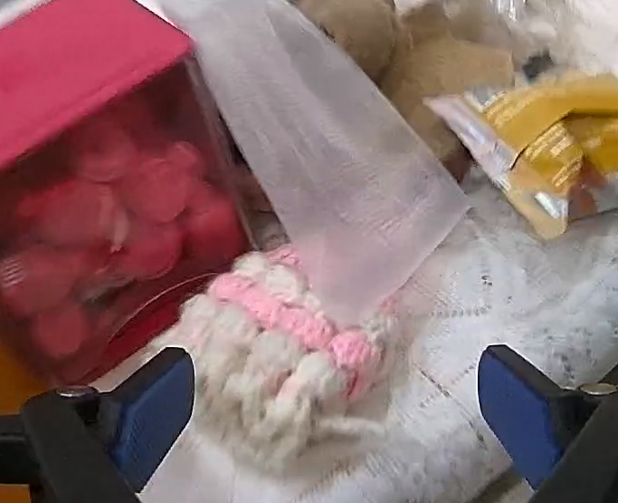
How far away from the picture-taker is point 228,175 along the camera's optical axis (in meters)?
0.283

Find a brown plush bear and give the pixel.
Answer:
[361, 20]

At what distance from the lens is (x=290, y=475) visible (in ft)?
0.825

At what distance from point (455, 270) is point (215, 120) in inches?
4.91

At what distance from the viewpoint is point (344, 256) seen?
0.259 metres

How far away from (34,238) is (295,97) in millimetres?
116

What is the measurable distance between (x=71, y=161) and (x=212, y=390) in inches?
3.94

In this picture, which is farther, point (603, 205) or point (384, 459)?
point (603, 205)

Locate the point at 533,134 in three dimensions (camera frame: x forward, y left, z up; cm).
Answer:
(27.0, -9.4, 4.8)

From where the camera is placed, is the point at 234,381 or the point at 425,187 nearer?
the point at 234,381

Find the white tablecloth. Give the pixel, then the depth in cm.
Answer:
(524, 310), 27.8 cm

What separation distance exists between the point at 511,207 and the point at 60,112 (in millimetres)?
209

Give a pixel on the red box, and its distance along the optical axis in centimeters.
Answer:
(44, 83), 25.2 centimeters

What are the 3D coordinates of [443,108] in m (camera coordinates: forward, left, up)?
(0.295, -0.061, 0.064)

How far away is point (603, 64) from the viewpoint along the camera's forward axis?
14.71 inches

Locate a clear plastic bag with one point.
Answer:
[325,156]

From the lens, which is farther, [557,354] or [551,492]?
[557,354]

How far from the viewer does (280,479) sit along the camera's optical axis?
9.90 inches

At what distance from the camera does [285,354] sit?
24.4cm

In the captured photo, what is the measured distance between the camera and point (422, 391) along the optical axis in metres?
0.266

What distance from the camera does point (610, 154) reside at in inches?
10.90
